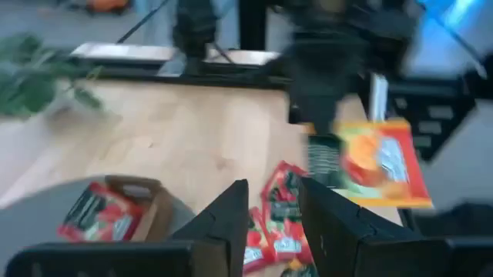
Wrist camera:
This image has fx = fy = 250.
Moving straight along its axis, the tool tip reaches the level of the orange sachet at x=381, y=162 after 5.7 cm.
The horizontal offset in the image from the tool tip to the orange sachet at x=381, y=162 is 8.0 cm to the right.
